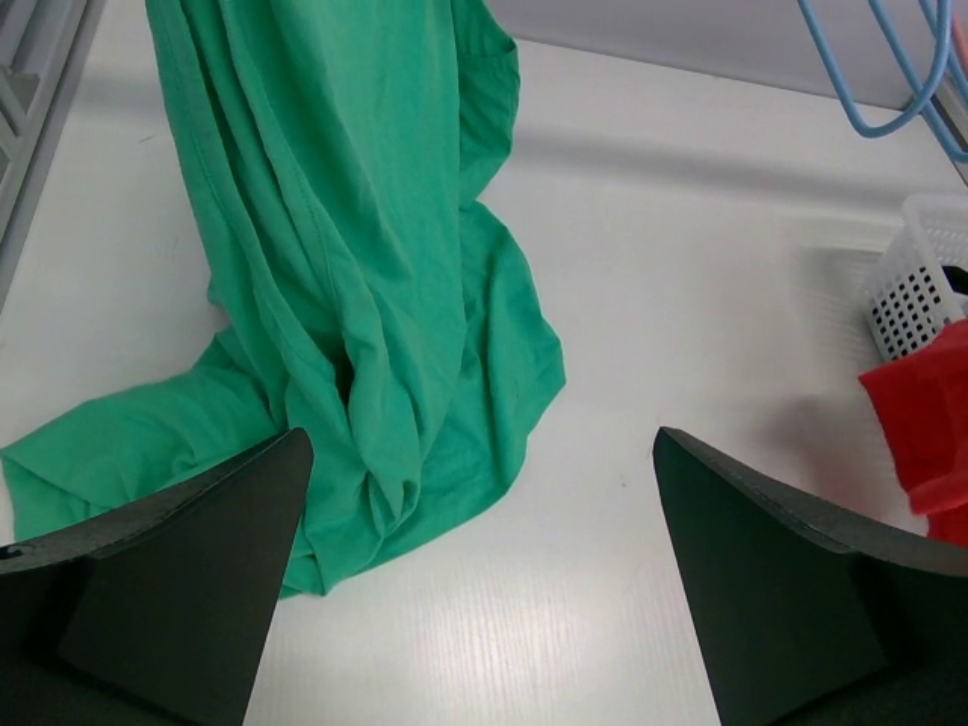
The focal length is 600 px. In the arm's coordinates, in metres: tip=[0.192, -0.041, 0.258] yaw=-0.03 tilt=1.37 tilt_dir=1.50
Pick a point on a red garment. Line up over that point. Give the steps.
Red garment: at (918, 392)
Where the gripper would land: (394, 581)
Offset right in the picture ~ 0.357 m
Offset up in the picture ~ 0.128 m
Picture right, in the arm's axes = (cos(yaw), sin(yaw)) = (cos(-0.03), sin(-0.03)) = (1.000, -0.030)
Picture up, in the arm's axes = (-sin(yaw), cos(yaw)) = (0.030, 1.000)
Move = offset right * picture right + offset up * picture up = 0.357 * (1.000, -0.030) + 0.128 * (0.030, 1.000) = (0.361, 0.117) m
Goal = tip + move = (0.192, -0.041) + (0.361, 0.117) = (0.553, 0.076) m
Distance to move = sqrt(0.361**2 + 0.117**2) = 0.379 m
Lined up already (within 0.02 m)? 0.379 >= 0.02, so no
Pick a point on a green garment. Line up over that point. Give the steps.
Green garment: at (341, 127)
Where the gripper would land: (394, 581)
Offset right in the picture ~ -0.049 m
Offset up in the picture ~ 0.129 m
Picture right, in the arm's axes = (cos(yaw), sin(yaw)) = (cos(-0.03), sin(-0.03)) = (1.000, -0.030)
Picture up, in the arm's axes = (-sin(yaw), cos(yaw)) = (0.030, 1.000)
Move = offset right * picture right + offset up * picture up = -0.049 * (1.000, -0.030) + 0.129 * (0.030, 1.000) = (-0.045, 0.130) m
Goal = tip + move = (0.192, -0.041) + (-0.045, 0.130) = (0.147, 0.089) m
Distance to move = sqrt((-0.045)**2 + 0.130**2) = 0.138 m
Lined up already (within 0.02 m)? 0.138 >= 0.02, so no
